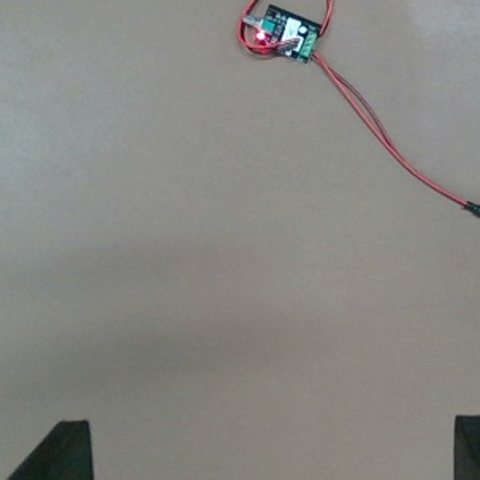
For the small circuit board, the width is 0.032 m.
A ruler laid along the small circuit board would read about 0.051 m.
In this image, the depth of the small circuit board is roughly 0.523 m.
